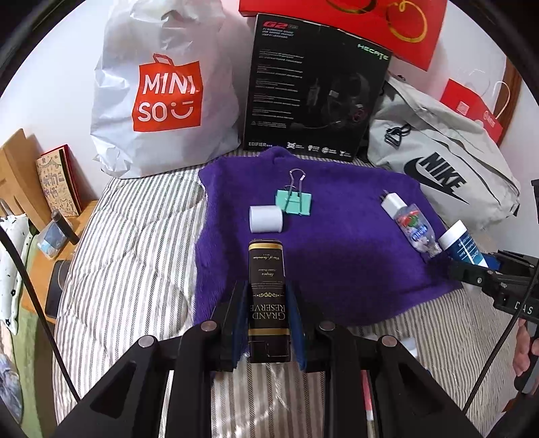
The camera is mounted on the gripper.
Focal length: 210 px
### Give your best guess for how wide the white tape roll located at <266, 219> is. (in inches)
1.4 inches

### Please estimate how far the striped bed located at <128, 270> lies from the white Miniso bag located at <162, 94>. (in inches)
7.6 inches

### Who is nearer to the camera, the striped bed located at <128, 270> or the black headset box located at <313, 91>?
the striped bed

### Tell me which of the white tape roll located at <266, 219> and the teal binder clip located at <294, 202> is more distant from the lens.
the teal binder clip

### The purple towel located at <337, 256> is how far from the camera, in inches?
8.6 inches

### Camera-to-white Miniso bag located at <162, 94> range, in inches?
6.5 inches

